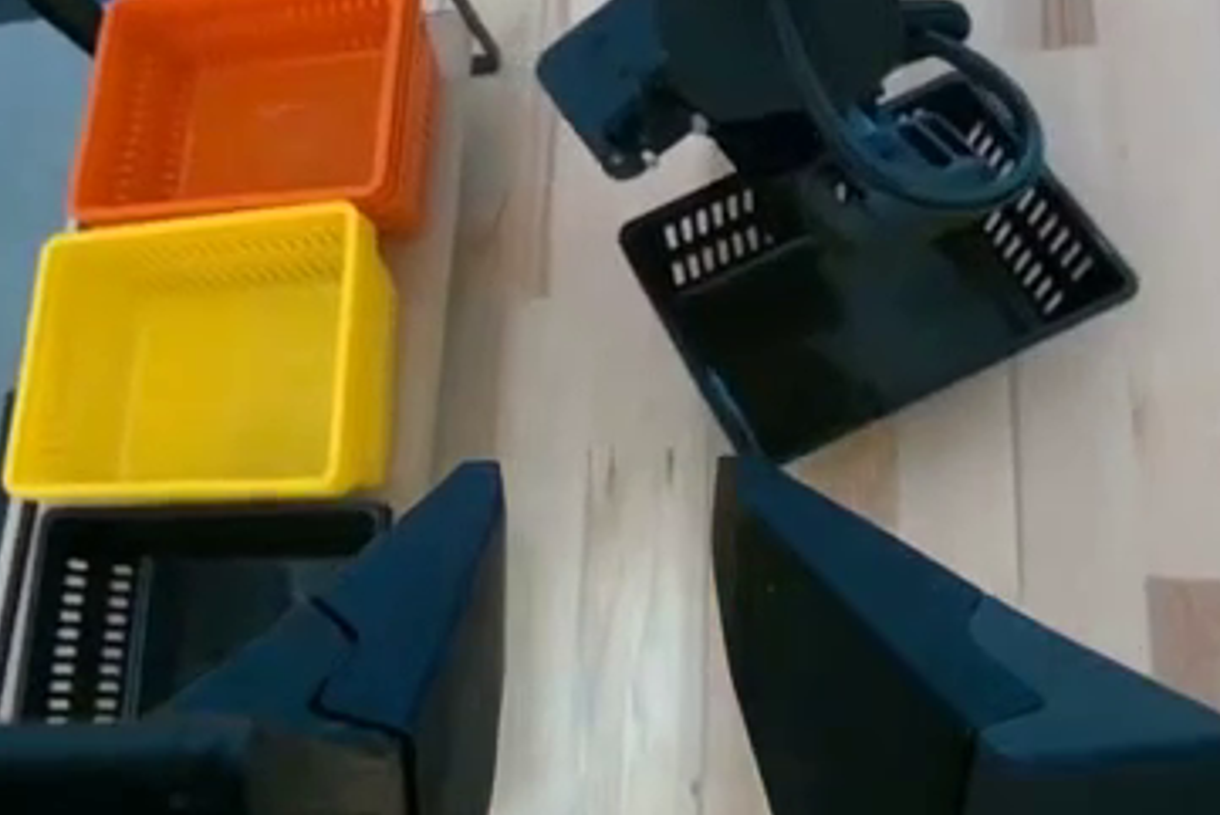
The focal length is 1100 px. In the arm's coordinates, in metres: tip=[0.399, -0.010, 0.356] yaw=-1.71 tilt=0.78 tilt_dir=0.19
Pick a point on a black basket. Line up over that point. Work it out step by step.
Black basket: pixel (900, 329)
Where the gripper would land: (813, 688)
Offset right in the picture ≈ 0.051 m
Offset up in the picture ≈ 0.142 m
Picture right, in the arm's axes = (cos(yaw), sin(yaw)) = (cos(-1.71), sin(-1.71)) = (-0.139, -0.990)
Picture up, in the arm's axes = (-sin(yaw), cos(yaw)) = (0.990, -0.139)
Move = offset right × picture right + offset up × picture up = 0.051 × (-0.139, -0.990) + 0.142 × (0.990, -0.139) = (0.133, -0.070) m
Target = tip + move = (0.399, -0.010) + (0.133, -0.070) = (0.532, -0.080) m
Distance to move = √(0.133² + (-0.070)²) = 0.150 m
Lined up before the move (within 0.02 m)? 0.150 ≥ 0.02, so no
